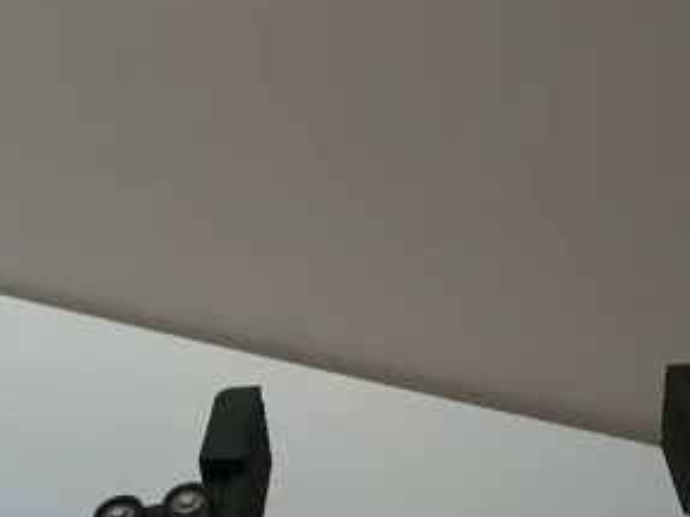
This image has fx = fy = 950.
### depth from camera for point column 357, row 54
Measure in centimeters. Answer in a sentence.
Along the camera's viewing axis, point column 357, row 54 is 42.3cm out.

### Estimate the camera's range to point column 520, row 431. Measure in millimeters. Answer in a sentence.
The range from the camera to point column 520, row 431 is 459mm.

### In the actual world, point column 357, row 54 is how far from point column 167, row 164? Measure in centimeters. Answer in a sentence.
The distance from point column 357, row 54 to point column 167, row 164 is 13.7cm.

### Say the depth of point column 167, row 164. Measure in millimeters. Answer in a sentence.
The camera is separated from point column 167, row 164 by 508mm.

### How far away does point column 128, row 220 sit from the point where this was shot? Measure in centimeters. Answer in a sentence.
From the viewpoint of this photo, point column 128, row 220 is 54.0cm away.

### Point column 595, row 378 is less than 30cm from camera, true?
no

